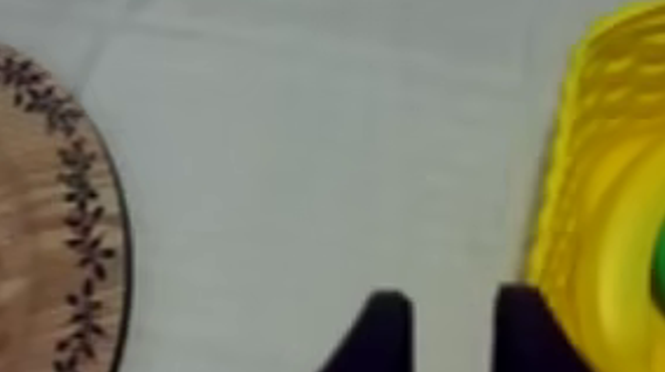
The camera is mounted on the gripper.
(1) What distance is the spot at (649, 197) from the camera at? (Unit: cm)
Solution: 40.3 centimeters
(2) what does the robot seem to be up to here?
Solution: probably picking or placing something on the table
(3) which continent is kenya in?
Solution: kenya is in africa.
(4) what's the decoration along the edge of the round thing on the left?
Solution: a dark leafy or floral border
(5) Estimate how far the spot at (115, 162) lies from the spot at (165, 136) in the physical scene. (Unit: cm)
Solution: 2.9 centimeters
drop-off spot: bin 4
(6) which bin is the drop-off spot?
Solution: bin 4
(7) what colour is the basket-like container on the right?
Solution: it's bright yellow.
